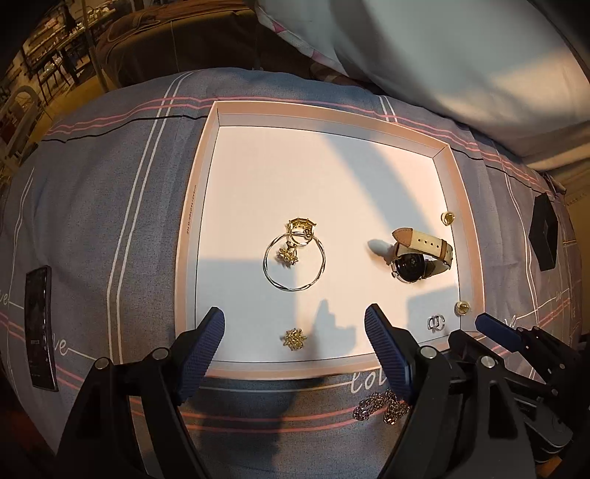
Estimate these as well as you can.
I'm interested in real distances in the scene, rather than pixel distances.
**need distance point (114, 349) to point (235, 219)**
Around 17.5 cm

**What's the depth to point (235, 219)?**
Around 19.3 cm

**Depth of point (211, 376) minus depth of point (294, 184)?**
Around -8.3 cm

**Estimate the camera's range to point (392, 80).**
Around 28.1 cm

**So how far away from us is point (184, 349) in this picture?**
Around 7.5 cm

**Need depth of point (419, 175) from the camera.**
Around 24.5 cm

